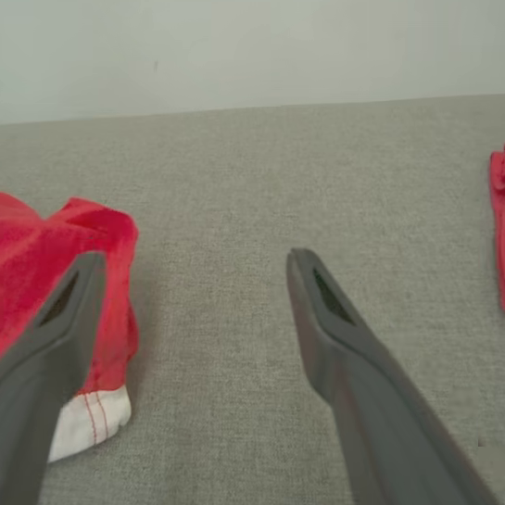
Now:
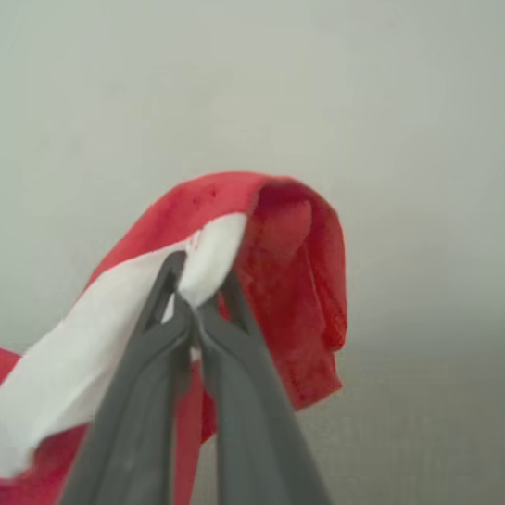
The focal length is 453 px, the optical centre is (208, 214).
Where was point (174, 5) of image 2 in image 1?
out of view
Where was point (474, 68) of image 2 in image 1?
out of view
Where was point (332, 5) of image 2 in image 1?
out of view
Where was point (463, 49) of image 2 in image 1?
out of view
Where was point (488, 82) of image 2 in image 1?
out of view
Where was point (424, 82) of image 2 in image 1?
out of view
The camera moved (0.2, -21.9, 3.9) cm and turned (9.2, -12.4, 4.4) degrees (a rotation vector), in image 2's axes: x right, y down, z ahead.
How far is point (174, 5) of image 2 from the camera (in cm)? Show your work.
In image 1: out of view, so can't triangulate
Depth by eye ≈ 40.9 cm
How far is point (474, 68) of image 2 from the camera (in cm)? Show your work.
In image 1: out of view, so can't triangulate
Depth by eye ≈ 39.2 cm
